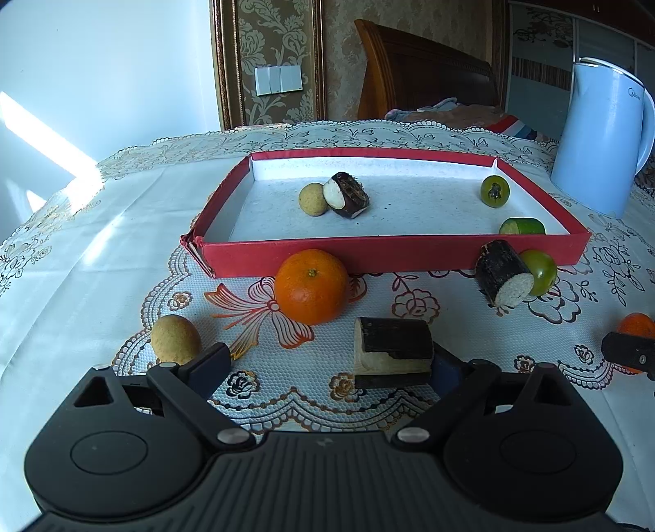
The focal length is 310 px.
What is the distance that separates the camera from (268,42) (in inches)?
28.59

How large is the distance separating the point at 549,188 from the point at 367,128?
35.2 cm

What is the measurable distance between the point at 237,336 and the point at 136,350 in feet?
0.22

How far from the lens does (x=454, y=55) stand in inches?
56.48

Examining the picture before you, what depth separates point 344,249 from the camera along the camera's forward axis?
0.19 meters

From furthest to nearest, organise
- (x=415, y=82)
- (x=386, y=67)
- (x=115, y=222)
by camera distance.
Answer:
(x=415, y=82), (x=386, y=67), (x=115, y=222)

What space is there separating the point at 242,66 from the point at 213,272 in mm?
802

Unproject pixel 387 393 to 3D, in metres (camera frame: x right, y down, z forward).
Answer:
(0.031, 0.059, 0.142)

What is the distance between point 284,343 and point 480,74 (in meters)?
2.52

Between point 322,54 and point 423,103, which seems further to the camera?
point 423,103

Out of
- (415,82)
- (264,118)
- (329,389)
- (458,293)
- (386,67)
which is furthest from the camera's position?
(415,82)

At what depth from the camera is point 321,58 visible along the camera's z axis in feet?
2.88

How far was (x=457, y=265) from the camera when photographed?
20.7 cm

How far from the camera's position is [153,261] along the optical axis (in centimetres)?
22.8

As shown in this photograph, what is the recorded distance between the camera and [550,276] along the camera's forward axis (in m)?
0.17

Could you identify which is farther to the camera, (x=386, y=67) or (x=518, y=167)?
(x=386, y=67)

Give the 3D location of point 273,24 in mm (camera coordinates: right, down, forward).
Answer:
(-156, -757, 699)

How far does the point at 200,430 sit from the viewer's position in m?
0.06

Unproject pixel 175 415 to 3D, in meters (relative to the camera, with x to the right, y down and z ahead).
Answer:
(-0.040, 0.039, 0.070)

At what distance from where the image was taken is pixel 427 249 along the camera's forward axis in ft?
0.64

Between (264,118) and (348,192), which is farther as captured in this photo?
(264,118)

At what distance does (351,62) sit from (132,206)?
1107 mm

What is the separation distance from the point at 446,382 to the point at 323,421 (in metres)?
0.06
